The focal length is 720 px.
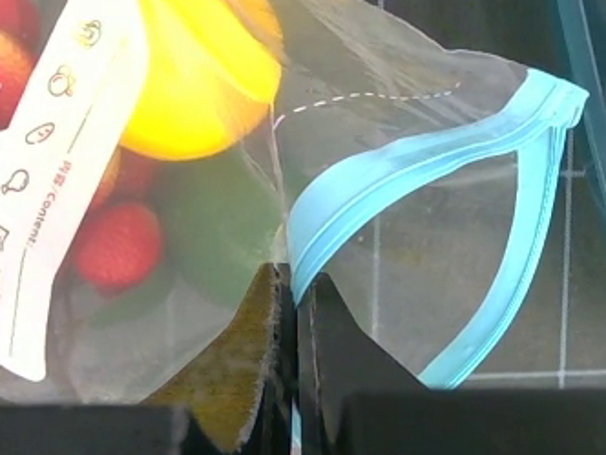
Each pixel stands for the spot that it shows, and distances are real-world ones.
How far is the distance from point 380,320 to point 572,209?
0.119m

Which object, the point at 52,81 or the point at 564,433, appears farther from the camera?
the point at 52,81

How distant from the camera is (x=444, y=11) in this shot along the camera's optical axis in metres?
0.362

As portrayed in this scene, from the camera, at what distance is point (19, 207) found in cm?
23.6

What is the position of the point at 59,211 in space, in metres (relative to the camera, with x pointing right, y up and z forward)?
(-0.080, 0.006, 0.236)

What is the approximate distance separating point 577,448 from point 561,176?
36.9 centimetres

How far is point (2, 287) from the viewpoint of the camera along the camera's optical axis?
23.7 cm

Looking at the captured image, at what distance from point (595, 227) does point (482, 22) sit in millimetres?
125

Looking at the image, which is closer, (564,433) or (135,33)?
(564,433)

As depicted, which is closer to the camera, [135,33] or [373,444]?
[373,444]

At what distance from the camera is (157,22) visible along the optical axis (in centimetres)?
25.2

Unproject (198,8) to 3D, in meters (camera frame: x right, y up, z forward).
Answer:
(-0.037, 0.078, 0.251)

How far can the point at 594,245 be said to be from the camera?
1.259 ft

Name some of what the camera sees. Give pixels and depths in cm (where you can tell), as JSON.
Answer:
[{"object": "zip-top bag", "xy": [365, 119]}, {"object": "teal zipper", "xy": [411, 167]}, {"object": "lemon", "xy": [194, 55], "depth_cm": 25.2}]

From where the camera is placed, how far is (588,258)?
38.4 cm

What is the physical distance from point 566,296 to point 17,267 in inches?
11.00

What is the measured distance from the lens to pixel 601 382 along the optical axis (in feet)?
1.287

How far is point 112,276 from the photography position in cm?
28.9
